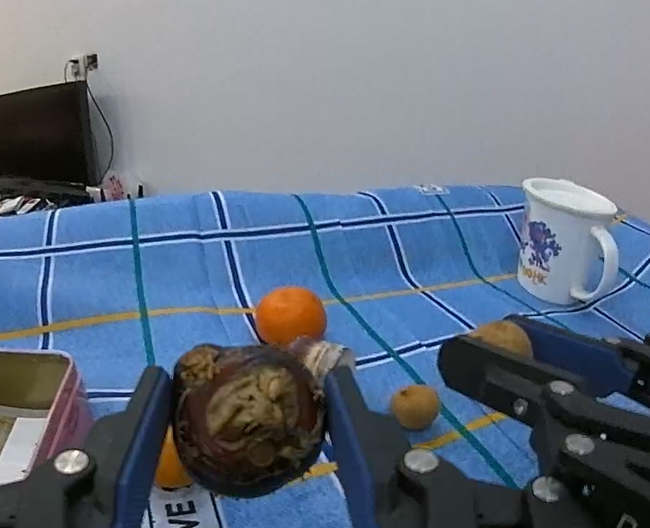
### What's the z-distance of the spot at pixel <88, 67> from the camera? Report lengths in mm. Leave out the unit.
1495

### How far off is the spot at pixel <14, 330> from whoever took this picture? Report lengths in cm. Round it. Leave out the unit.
26

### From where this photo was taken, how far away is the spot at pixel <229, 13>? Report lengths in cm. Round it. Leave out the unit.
128

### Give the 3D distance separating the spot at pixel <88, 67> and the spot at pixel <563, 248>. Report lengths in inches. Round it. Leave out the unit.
72

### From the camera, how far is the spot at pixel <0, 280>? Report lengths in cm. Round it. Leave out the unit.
28

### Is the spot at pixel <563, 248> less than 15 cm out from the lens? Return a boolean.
False

